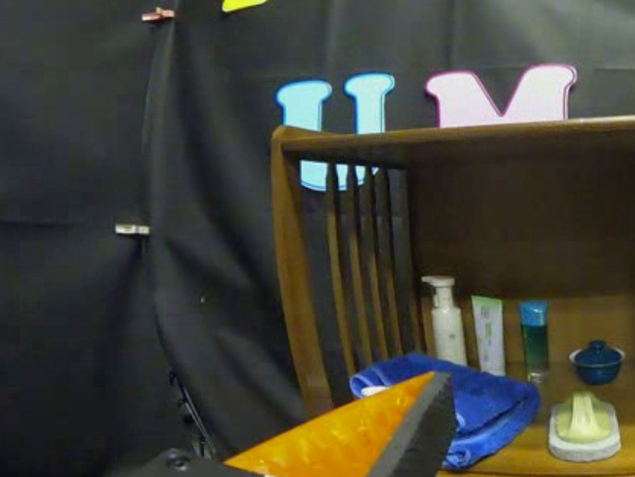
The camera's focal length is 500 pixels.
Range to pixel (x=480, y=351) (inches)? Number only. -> 26.6
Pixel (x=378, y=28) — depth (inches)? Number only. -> 47.8
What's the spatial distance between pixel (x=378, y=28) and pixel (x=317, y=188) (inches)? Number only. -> 19.8
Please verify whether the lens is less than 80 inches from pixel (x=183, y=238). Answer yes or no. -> yes
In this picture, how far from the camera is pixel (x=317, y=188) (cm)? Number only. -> 122.6
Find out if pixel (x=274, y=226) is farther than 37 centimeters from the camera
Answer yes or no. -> yes
